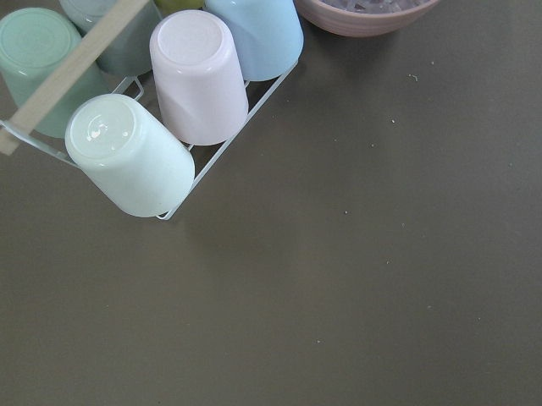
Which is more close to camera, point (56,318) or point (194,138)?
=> Point (194,138) is closer.
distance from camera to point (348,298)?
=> That's 39.9 cm.
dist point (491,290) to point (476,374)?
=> About 8.4 cm apart.
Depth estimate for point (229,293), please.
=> Looks like 40.1 cm.
